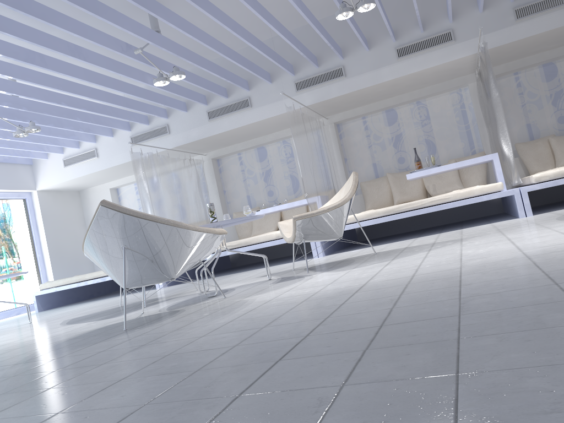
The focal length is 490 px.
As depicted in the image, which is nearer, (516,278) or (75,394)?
(75,394)

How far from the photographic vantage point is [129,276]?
3054 mm

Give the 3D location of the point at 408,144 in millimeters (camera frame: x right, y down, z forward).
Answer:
(1913, -1013, 7393)

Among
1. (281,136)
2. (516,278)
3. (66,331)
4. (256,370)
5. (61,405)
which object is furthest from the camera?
(281,136)

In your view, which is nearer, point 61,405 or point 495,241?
point 61,405

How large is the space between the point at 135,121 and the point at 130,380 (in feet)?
20.7

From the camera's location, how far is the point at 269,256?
8018 millimetres

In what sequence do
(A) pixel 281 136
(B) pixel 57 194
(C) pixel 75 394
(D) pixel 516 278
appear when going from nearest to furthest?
1. (C) pixel 75 394
2. (D) pixel 516 278
3. (A) pixel 281 136
4. (B) pixel 57 194

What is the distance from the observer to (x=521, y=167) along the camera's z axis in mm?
6686

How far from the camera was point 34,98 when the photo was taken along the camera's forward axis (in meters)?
5.55

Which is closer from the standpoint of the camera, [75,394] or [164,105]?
[75,394]

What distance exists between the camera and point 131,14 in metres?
5.40

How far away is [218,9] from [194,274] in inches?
150

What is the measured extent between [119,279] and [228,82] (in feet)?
15.2

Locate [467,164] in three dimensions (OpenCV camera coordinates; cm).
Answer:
(220, -56, 579)

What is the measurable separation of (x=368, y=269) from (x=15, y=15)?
173 inches

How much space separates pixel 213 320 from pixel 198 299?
133 cm

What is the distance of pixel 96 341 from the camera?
2553 mm

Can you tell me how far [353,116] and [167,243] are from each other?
5147 millimetres

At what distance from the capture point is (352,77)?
6.46m

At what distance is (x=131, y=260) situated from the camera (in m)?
2.98

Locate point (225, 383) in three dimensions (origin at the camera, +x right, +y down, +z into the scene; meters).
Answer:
(-0.14, 0.43, 1.22)

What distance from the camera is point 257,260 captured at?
8.10m
